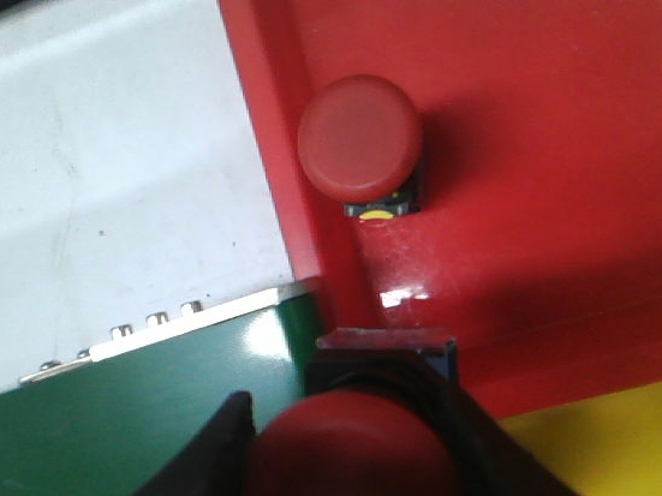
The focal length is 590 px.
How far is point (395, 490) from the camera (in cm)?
8.7
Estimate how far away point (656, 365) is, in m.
0.204
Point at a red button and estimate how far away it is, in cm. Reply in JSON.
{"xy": [362, 125], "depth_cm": 17.8}
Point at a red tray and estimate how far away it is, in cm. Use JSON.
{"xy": [567, 245], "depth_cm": 23.7}
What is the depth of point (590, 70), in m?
0.235
